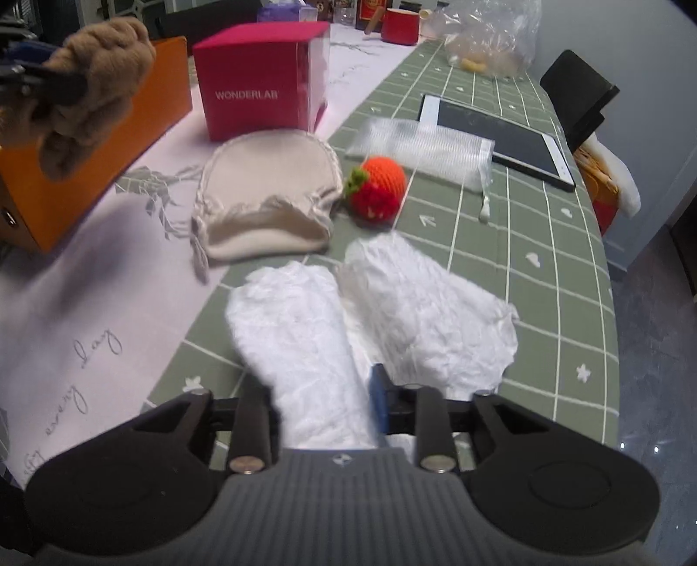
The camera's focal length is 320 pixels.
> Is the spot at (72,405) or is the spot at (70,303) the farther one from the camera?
spot at (70,303)
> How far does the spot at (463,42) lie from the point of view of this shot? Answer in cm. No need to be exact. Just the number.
50
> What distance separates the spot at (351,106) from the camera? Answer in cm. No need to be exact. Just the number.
38
